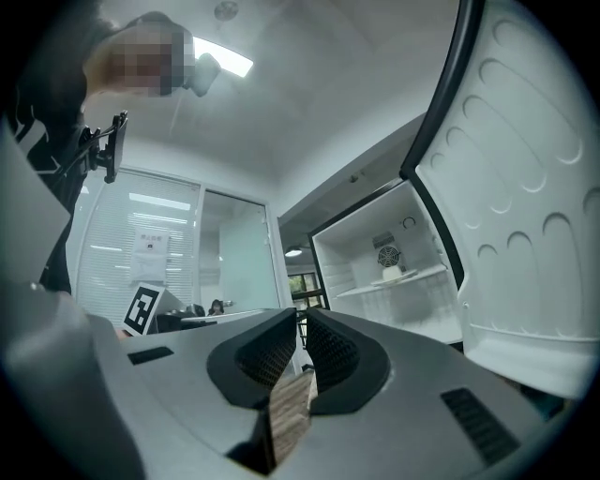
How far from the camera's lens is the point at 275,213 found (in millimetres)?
2163

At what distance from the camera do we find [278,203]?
2.26m

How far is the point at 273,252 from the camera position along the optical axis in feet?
6.16

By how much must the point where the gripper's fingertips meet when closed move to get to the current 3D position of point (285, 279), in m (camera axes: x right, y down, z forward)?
(-0.188, 0.464, 1.713)

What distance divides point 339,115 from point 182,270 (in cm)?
262.3

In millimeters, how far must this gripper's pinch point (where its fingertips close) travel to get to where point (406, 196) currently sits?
428

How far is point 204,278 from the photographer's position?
4.042ft

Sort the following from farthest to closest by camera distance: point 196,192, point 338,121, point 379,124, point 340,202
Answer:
point 340,202, point 338,121, point 196,192, point 379,124

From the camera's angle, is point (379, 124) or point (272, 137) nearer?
point (379, 124)

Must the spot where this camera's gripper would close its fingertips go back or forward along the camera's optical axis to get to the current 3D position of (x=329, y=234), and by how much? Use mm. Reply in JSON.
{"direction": "forward", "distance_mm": 420}

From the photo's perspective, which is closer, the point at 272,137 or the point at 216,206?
the point at 216,206

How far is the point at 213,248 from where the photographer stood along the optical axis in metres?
1.40

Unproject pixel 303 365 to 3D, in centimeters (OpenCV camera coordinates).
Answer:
(3.7, 153.7, 141.9)

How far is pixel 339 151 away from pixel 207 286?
2.08m

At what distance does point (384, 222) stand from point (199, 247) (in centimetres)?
151.3

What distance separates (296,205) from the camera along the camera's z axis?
196.7cm

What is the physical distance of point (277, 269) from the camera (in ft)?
5.93

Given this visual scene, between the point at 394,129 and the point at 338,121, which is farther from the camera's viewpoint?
the point at 338,121

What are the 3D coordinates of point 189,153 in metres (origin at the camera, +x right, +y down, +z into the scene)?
(-1.499, -1.187, 1.459)

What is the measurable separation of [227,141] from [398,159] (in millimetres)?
3135

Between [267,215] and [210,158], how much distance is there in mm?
1192

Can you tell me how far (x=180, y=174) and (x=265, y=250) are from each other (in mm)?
1448

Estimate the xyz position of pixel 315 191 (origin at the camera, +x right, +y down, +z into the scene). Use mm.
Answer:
(195, -629, 1766)

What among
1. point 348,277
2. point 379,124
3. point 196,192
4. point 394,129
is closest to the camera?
point 348,277

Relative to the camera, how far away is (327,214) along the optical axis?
3.59m

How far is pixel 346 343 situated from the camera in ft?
0.21

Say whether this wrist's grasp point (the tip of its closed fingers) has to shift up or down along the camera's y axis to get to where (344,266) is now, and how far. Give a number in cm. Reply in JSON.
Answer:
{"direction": "down", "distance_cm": 5.9}
